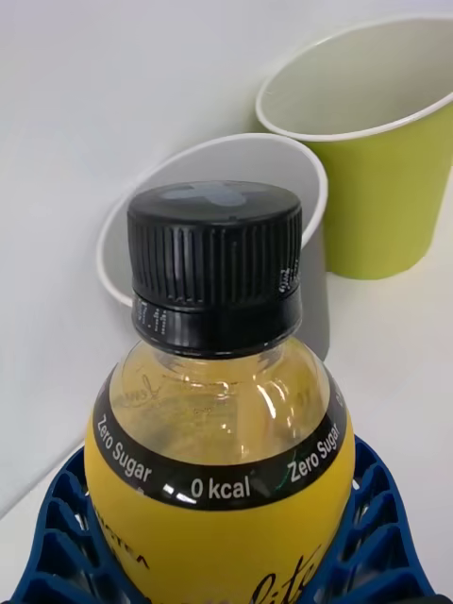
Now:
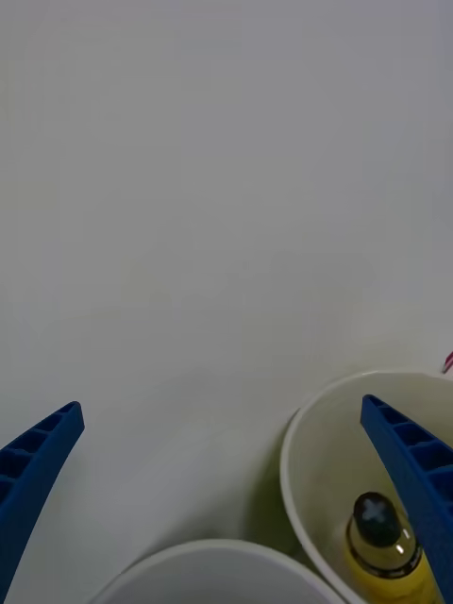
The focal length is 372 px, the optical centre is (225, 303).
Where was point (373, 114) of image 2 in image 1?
out of view
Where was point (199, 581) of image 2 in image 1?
[216, 168]
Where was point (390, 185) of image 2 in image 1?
out of view
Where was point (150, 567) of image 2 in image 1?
[181, 157]
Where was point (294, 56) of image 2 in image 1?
out of view
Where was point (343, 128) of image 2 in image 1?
out of view
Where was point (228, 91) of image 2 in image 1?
out of view
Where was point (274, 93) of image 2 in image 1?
out of view
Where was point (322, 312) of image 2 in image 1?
out of view
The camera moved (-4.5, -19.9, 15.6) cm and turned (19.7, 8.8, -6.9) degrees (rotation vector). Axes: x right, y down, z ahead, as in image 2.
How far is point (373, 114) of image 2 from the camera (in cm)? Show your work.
In image 1: out of view, so can't triangulate
Depth by eye: about 29.1 cm
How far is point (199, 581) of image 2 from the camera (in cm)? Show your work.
In image 1: (216, 168)
Lens distortion: small
Without the rotation = (216, 168) rotated by (-19.7, -8.8, 6.9) degrees = (168, 297)
Shift in y = 297 - 581 = -284 px
Pixels from centre = 297 - 303 = -6 px
Depth = (focal length * move down - pixels from centre * move ahead) / shift = (372 * (-19.9) - (-6) * 15.6) / (-284) = (-7402.8 - (-93.6)) / (-284) = -7309.2 / (-284) = 25.7 cm
